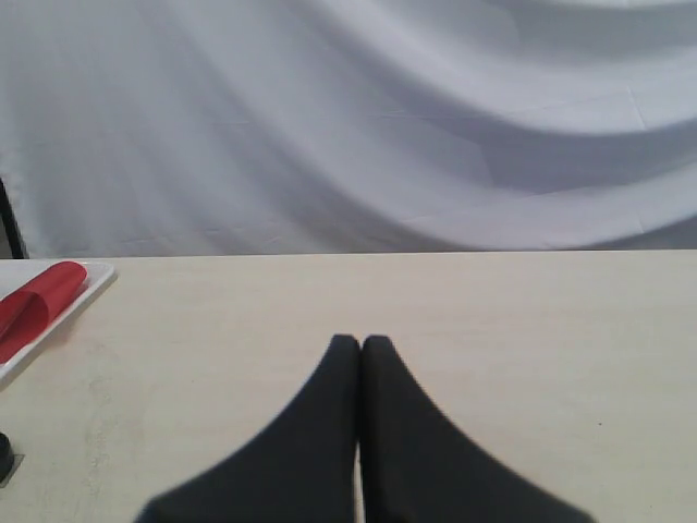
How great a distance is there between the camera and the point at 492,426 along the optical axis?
43.0 cm

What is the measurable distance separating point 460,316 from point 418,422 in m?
0.518

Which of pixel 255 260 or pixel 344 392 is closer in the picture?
pixel 344 392

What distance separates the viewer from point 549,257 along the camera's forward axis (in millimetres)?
717

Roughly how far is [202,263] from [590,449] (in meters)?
0.498

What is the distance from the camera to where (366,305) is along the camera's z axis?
60.4 centimetres

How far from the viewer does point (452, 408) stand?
1.471ft

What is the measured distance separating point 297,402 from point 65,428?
16.64 inches

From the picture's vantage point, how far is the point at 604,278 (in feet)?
2.176

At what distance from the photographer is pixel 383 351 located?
0.354ft

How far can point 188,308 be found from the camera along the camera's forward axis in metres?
0.601

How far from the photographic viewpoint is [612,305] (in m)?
0.602

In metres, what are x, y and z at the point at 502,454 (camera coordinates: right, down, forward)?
(0.115, 0.159, 0.402)

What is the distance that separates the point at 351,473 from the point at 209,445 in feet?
1.261

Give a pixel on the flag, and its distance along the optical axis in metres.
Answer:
(39, 301), 0.552 metres

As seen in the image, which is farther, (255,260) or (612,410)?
(255,260)

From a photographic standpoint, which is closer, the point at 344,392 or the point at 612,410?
the point at 344,392

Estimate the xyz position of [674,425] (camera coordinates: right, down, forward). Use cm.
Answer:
(25.9, 14.7, 42.9)
